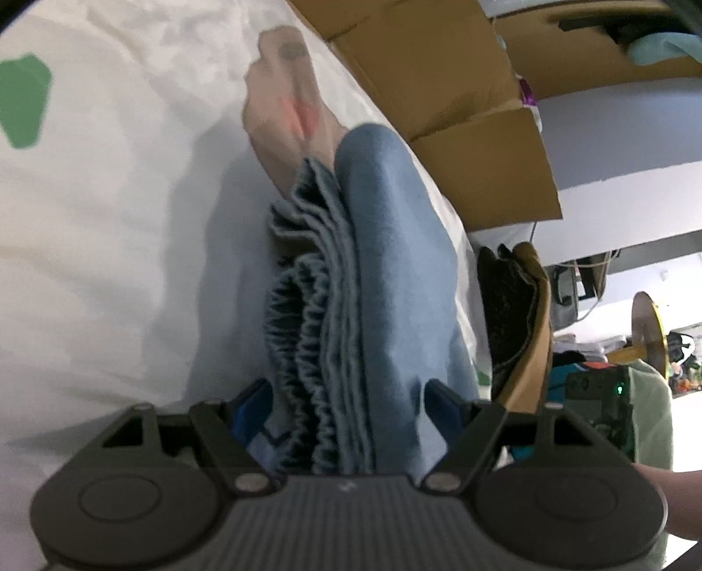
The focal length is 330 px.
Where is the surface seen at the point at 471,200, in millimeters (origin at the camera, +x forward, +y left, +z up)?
(527, -215, 184)

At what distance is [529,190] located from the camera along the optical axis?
473 mm

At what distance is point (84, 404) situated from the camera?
2.93 inches

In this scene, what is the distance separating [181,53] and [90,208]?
108 mm

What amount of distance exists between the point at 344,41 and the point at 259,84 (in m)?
0.281

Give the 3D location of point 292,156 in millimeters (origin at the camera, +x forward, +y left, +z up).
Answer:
(192, 36, 95)

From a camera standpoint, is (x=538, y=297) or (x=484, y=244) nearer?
(x=538, y=297)

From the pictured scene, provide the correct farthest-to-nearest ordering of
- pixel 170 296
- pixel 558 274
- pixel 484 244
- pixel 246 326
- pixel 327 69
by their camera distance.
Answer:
pixel 558 274
pixel 484 244
pixel 327 69
pixel 246 326
pixel 170 296

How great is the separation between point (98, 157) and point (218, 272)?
0.074 m

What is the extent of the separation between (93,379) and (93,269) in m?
0.037

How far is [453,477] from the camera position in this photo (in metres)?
0.059

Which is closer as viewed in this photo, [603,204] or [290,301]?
[290,301]

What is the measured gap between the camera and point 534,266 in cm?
49.1

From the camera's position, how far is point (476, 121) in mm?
400

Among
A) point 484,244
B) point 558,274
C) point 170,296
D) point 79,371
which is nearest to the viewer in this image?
point 79,371

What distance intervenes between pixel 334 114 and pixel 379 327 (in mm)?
221

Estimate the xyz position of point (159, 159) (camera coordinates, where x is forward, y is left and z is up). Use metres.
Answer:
(0.112, 0.081, 0.062)

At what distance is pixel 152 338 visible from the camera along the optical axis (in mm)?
102

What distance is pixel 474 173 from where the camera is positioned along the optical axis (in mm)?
478

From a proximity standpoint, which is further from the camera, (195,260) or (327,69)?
(327,69)

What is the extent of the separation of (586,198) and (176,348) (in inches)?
27.27

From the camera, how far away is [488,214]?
54.3 centimetres

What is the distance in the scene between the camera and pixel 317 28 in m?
0.322
